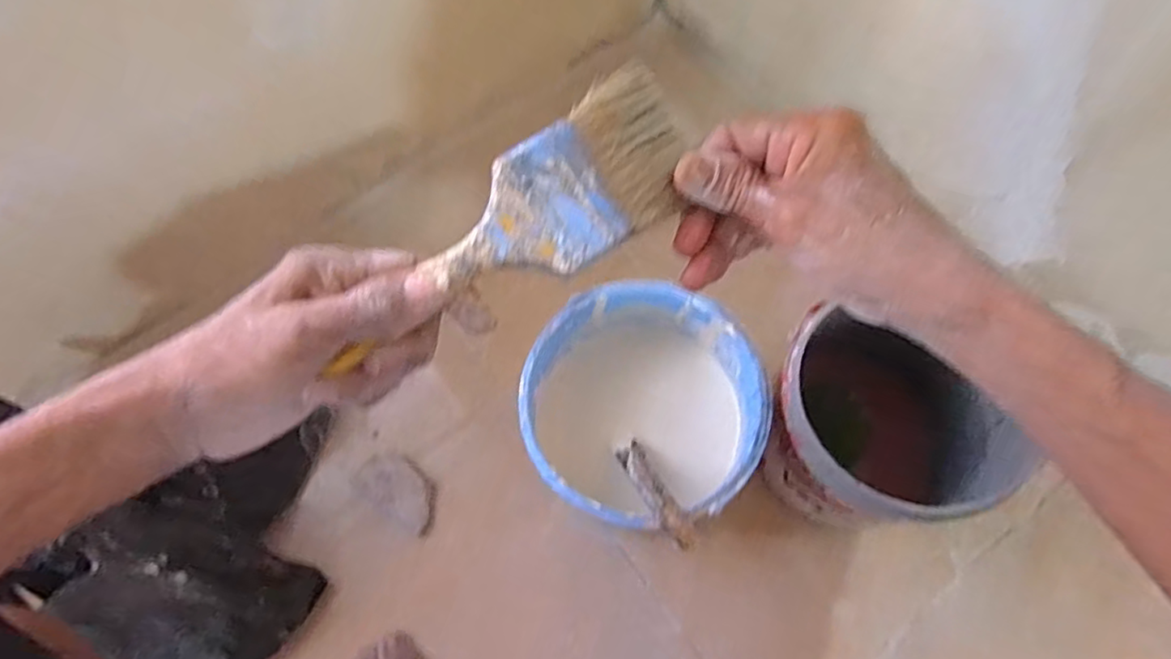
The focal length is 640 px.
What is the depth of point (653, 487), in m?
0.454
